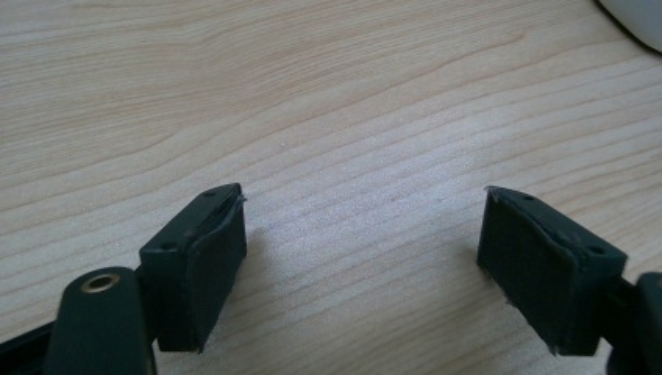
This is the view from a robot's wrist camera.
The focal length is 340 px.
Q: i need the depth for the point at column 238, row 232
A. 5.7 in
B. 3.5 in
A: B. 3.5 in
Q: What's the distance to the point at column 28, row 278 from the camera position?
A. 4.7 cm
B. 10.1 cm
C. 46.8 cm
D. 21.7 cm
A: B. 10.1 cm
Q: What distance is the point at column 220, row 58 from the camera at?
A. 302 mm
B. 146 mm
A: B. 146 mm
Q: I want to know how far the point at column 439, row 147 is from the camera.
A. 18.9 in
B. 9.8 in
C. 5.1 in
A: C. 5.1 in
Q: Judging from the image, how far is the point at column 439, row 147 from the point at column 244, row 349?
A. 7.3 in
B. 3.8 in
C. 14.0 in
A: B. 3.8 in
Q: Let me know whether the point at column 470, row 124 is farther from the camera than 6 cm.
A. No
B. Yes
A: B. Yes
